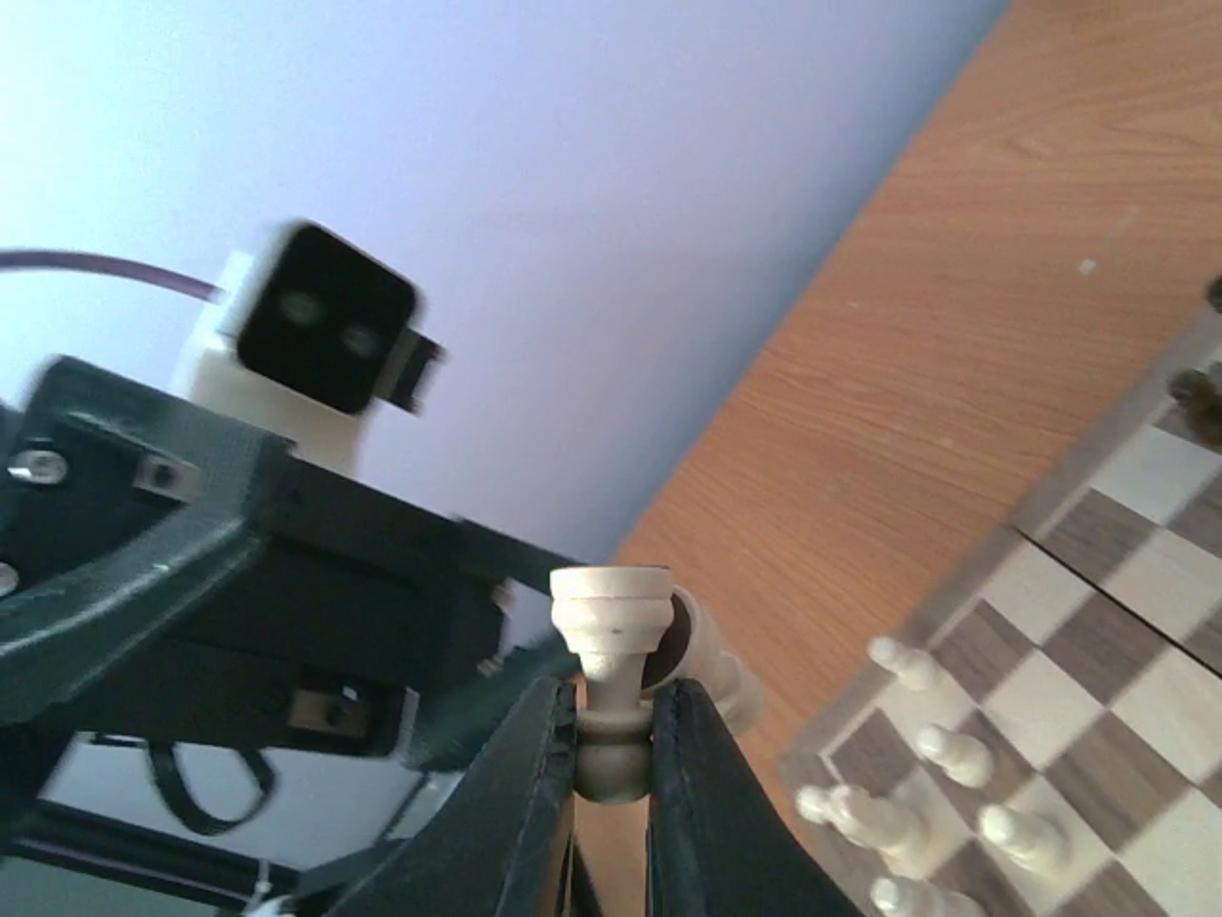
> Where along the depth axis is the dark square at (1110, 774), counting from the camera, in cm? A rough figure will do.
22 centimetres.
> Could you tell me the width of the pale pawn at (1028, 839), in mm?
15 millimetres.
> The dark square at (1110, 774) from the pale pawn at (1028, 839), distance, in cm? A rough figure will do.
3 centimetres.
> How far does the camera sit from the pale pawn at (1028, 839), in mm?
217 millimetres.
